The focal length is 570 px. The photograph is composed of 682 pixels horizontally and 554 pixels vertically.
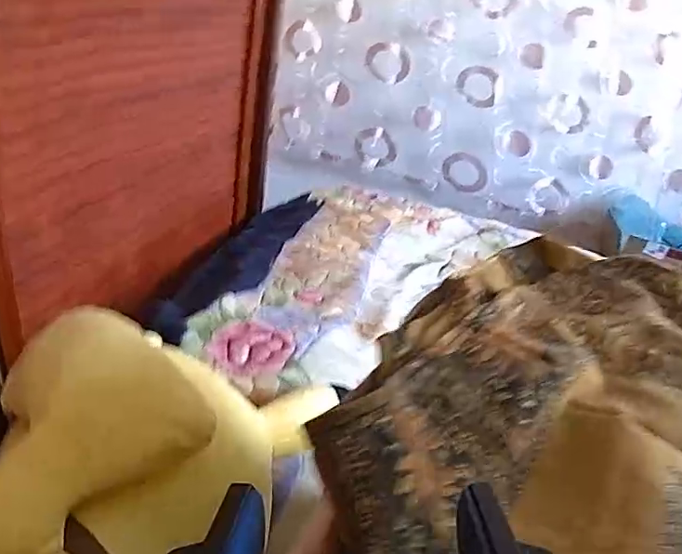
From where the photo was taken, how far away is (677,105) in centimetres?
161.1

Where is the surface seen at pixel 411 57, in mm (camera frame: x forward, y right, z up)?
(1809, 225, 737)

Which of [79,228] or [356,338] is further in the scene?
[356,338]

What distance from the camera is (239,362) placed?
2.051ft

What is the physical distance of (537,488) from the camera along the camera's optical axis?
0.611 feet

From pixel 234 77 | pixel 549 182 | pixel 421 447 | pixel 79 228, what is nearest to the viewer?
pixel 421 447

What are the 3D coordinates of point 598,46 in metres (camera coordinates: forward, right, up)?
(1.623, 0.813, 0.774)

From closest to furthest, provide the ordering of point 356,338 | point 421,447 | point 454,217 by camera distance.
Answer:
point 421,447 < point 356,338 < point 454,217

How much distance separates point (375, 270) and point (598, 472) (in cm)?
80.6

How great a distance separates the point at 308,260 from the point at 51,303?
1.432 feet

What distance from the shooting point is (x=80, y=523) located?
291 mm

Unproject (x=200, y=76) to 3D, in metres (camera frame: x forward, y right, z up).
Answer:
(0.866, -0.224, 0.325)

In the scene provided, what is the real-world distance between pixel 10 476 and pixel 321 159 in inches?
72.54

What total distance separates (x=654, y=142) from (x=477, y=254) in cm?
101.2

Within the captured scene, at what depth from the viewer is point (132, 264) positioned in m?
0.80

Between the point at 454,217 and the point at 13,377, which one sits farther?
the point at 454,217

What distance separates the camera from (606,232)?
178.7 cm

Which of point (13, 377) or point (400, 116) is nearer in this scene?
point (13, 377)

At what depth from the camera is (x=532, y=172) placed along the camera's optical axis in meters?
1.84

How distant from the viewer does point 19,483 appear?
26.6 centimetres

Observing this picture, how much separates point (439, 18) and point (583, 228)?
85.4 cm

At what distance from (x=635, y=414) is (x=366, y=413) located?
0.15m

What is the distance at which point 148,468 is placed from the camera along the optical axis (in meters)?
0.33
